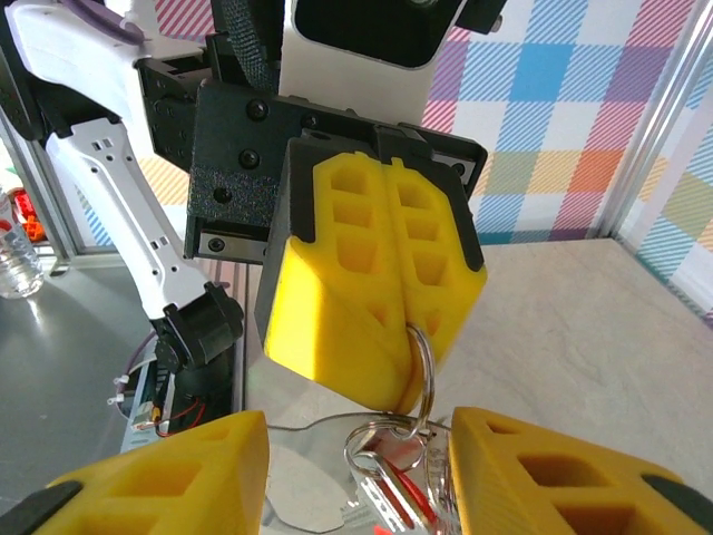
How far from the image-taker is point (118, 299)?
659mm

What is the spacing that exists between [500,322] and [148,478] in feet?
2.13

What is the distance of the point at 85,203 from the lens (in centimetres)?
70.2

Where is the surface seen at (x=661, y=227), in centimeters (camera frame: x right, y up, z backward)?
(56.8, 7.6, -79.5)

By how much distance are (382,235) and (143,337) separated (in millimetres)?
591

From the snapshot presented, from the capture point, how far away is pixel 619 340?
0.65 m

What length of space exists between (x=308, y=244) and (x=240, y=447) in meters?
0.04

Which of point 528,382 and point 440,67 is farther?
point 440,67

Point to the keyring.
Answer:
[426, 361]

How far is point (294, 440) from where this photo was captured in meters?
0.49

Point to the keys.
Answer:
(384, 485)

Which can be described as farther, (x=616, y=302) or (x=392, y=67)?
(x=616, y=302)

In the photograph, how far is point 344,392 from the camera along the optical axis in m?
0.10

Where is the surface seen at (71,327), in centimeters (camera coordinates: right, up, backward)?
(-39.4, -8.2, -61.2)

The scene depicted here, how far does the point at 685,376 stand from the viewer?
1.972 ft

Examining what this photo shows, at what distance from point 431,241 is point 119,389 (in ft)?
1.76

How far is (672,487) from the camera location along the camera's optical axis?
6.0cm

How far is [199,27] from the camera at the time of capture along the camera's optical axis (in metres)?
0.57

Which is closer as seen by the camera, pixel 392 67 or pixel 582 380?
pixel 392 67
